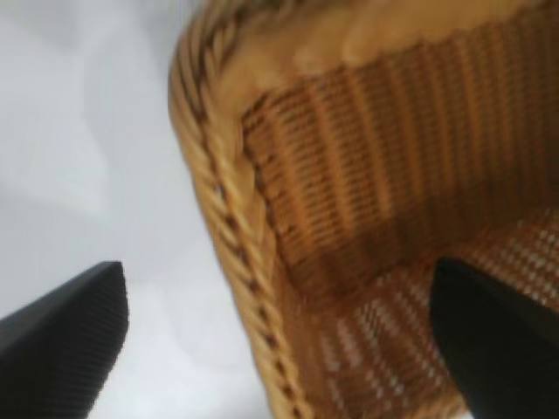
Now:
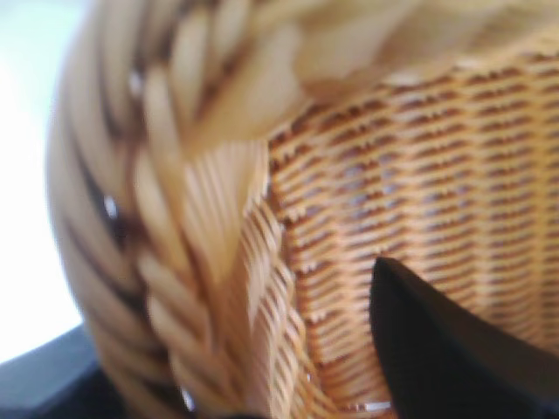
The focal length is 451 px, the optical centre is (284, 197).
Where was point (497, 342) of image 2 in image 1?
on the gripper
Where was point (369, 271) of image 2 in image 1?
[314, 194]
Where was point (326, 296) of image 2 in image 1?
[286, 215]
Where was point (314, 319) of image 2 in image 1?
[281, 233]
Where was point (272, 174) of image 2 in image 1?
[245, 136]
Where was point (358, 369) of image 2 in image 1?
[312, 269]
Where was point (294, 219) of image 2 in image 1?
[261, 164]
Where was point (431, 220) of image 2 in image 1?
[346, 160]
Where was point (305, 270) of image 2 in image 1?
[271, 197]
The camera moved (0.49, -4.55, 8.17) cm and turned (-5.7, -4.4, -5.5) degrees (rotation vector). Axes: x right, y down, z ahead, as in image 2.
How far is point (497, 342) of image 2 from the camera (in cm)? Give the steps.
Same point in image 1: it moves with the camera, so can't triangulate
Estimated depth ≈ 7.7 cm
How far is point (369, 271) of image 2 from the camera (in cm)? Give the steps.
Same point in image 1: (314, 194)
Lens distortion: small
With the camera's turn undone = (314, 194) rotated by (5.7, 4.4, 5.5) degrees = (352, 153)
Disparity in y = 153 − 271 = -118 px
Pixels from centre = 153 − 197 = -44 px
Depth = (focal length × move down − pixels from centre × move ahead) / disparity = (451 × (-4.55) − (-44) × 8.17) / (-118) = (-2052.05 − (-359.48)) / (-118) = -1692.57 / (-118) = 14.3 cm
